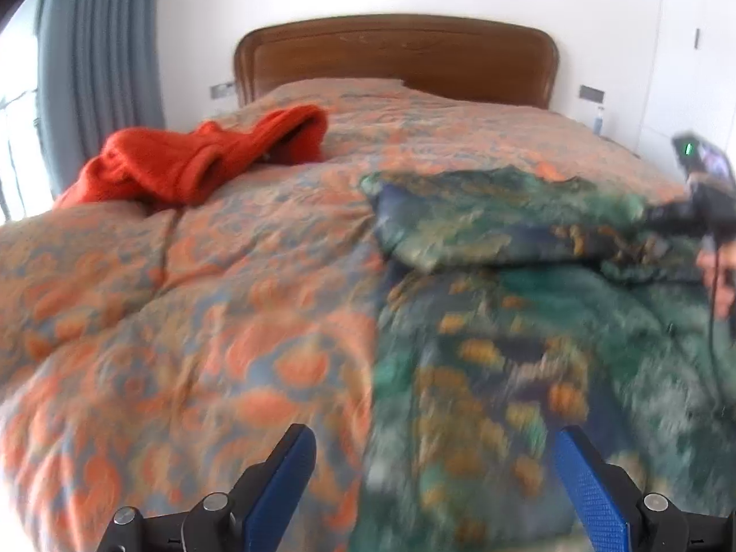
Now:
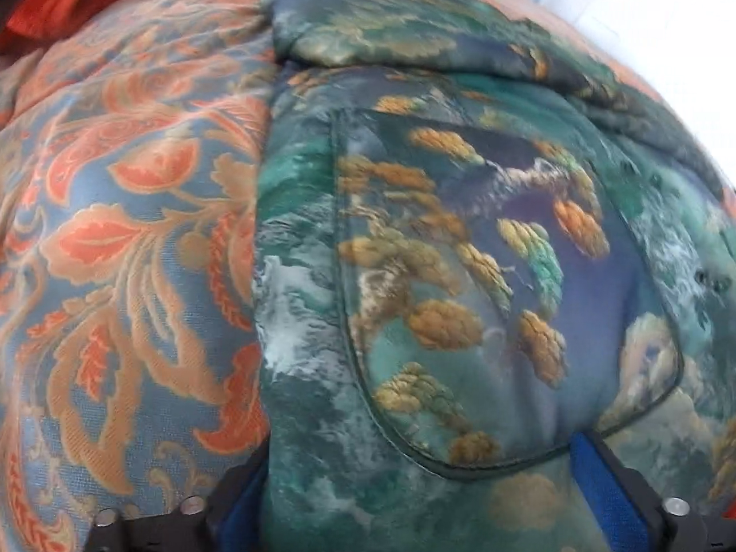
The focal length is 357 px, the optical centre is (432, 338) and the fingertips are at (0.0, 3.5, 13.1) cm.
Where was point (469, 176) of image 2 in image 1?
[492, 379]
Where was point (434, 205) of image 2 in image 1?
[467, 397]
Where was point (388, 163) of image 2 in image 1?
[443, 367]
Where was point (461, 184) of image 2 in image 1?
[486, 384]
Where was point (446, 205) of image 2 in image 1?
[475, 397]
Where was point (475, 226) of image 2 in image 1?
[491, 409]
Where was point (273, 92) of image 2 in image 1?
[377, 305]
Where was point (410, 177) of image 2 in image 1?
[456, 377]
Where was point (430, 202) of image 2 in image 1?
[466, 396]
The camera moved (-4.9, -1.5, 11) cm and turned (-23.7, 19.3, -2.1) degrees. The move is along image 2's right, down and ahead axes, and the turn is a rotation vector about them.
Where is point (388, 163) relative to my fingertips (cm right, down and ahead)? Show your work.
Match in image 1: (443, 367)
Lens distortion: too large to triangulate
Depth by eye ≈ 13.6 cm
Right of the camera ≈ -1.8 cm
Down from the camera ≈ -7.3 cm
From the fingertips = (right, down, depth) − fingertips = (-1.8, -7.3, 13.6) − (0.0, 3.5, 13.1) = (-1.8, -10.8, 0.5) cm
Between the fingers? no
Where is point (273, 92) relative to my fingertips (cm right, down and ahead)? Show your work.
Match in image 1: (377, 305)
Lens distortion: too large to triangulate
Depth by eye ≈ 15.8 cm
Right of the camera ≈ -9.4 cm
Down from the camera ≈ -14.5 cm
From the fingertips = (right, down, depth) − fingertips = (-9.4, -14.5, 15.8) − (0.0, 3.5, 13.1) = (-9.4, -18.0, 2.7) cm
Between the fingers? no
